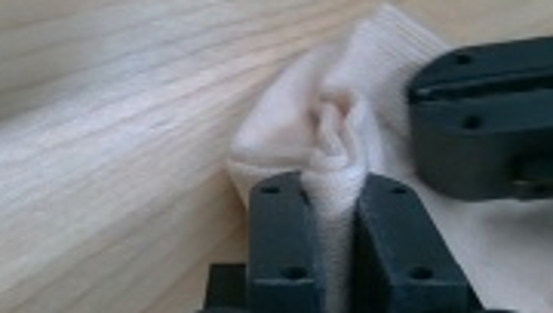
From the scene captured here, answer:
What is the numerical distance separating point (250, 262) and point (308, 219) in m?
0.014

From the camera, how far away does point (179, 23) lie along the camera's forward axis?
145mm

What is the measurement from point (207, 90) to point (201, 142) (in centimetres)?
1.3

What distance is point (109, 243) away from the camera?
0.115 metres

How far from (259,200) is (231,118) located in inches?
1.88

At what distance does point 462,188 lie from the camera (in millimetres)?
127

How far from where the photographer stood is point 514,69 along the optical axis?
0.122m

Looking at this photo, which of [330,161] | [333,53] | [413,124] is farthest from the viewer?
[333,53]

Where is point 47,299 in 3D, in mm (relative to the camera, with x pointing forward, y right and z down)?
(106, -37, 23)

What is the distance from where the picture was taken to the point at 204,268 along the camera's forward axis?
12.2cm

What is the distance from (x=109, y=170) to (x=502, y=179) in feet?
0.237

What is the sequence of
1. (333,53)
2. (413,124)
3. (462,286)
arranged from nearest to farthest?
(462,286) → (413,124) → (333,53)

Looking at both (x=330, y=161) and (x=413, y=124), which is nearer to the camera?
(x=330, y=161)

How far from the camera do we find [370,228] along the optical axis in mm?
86

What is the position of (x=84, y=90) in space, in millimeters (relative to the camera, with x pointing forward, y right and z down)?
(127, -37, -12)

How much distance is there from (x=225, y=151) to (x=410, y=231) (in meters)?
0.057

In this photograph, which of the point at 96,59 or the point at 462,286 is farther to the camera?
the point at 96,59

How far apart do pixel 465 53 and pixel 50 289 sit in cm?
8.6

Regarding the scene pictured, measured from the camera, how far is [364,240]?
89 mm

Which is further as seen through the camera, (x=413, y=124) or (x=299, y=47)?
(x=299, y=47)

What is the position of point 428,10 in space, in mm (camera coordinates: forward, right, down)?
(189, 42, -41)

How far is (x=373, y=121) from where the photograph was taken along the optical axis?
12.3cm

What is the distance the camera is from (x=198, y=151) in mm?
133
